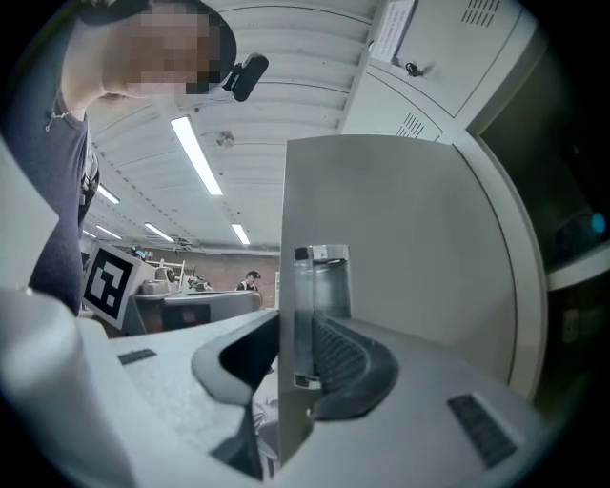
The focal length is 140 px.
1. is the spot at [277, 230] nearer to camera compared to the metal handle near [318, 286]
no
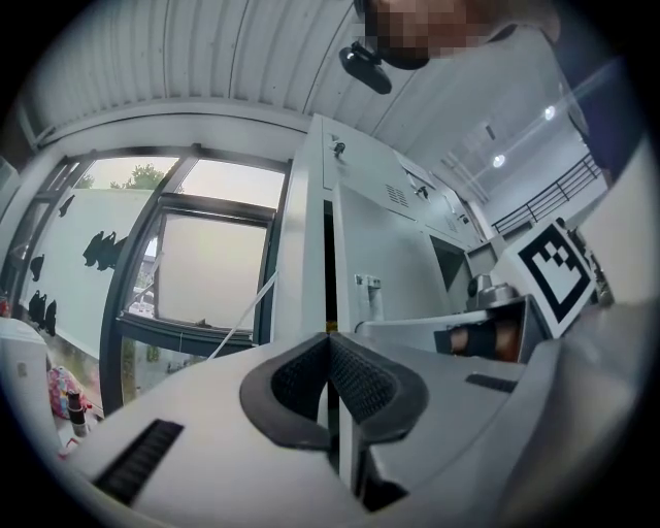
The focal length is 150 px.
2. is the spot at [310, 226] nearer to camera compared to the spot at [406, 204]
yes
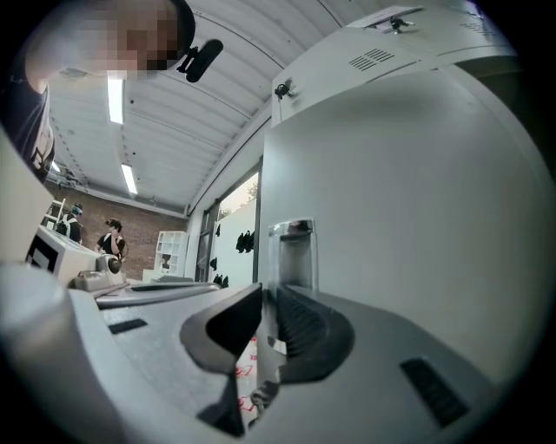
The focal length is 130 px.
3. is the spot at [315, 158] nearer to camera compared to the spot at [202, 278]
yes
